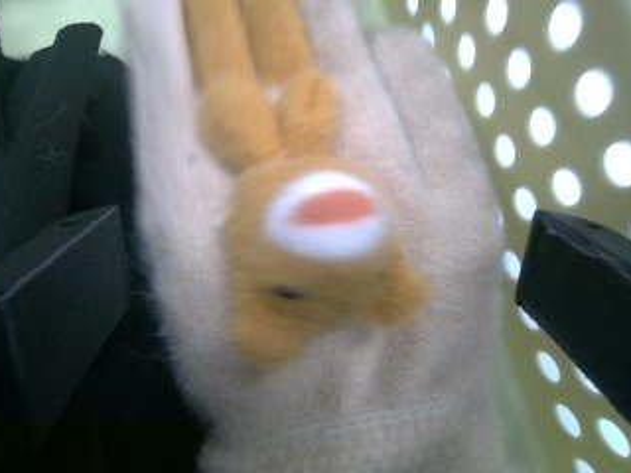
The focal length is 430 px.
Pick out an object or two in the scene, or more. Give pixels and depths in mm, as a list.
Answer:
- cream knitted glove [428,198]: 110 mm

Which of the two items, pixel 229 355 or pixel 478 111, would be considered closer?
pixel 229 355

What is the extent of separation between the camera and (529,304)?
9.4cm

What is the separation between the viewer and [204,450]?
0.093 m

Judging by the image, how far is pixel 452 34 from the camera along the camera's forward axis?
0.413ft

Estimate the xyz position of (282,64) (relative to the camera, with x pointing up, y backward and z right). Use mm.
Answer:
(48, -118, -9)

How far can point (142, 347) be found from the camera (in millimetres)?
91

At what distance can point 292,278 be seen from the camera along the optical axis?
8.1 cm

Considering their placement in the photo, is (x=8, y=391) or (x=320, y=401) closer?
(x=8, y=391)

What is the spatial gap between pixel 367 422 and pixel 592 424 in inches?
2.24

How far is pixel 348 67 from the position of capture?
0.121 metres

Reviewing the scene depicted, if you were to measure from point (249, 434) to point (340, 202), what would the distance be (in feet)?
0.183

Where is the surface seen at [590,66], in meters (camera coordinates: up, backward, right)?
(0.034, -0.087, 0.054)

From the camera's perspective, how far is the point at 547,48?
96 mm

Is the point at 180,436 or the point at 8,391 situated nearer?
the point at 8,391

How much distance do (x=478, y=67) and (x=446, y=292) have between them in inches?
2.48

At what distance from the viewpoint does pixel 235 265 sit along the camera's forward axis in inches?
3.46

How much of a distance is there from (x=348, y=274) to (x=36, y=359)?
5.4 cm
